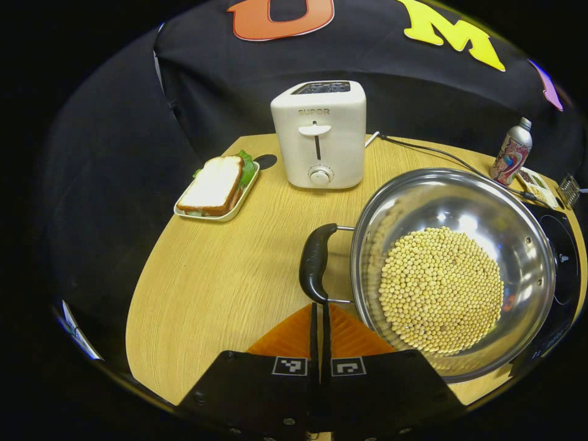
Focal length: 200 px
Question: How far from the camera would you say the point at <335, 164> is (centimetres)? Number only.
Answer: 23.0

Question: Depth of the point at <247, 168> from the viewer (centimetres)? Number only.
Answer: 29.7

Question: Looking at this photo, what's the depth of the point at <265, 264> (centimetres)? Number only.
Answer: 21.8

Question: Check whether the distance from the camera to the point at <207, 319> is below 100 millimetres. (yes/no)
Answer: no

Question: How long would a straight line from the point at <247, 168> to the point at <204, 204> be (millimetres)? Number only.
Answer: 95

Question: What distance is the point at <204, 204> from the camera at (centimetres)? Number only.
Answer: 25.6

